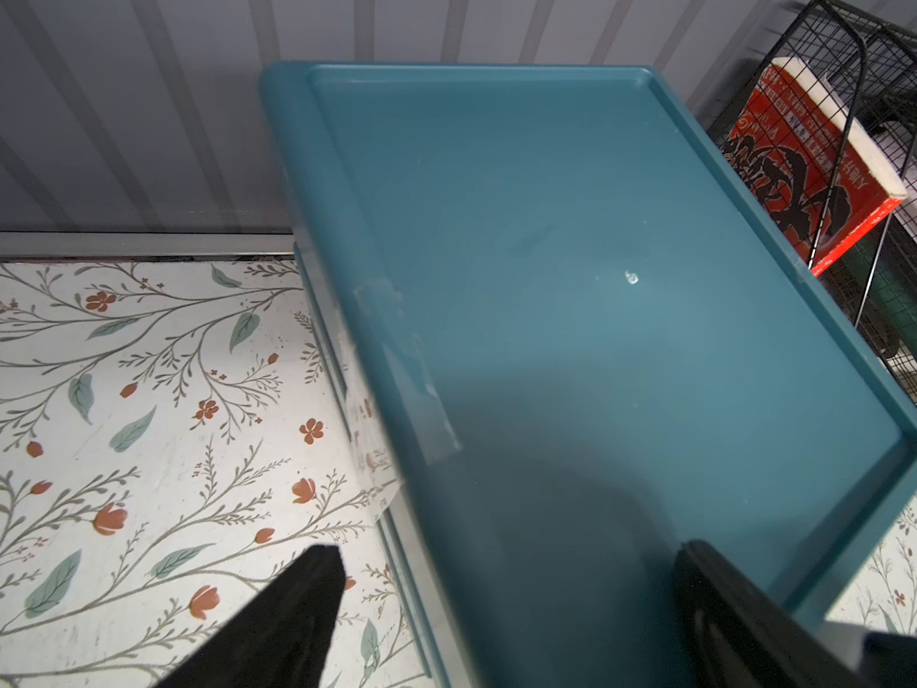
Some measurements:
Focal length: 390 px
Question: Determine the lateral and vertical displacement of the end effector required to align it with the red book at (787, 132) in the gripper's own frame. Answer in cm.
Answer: right 22.5 cm and up 9.0 cm

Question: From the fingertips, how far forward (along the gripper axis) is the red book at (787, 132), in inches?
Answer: about 10.9 in

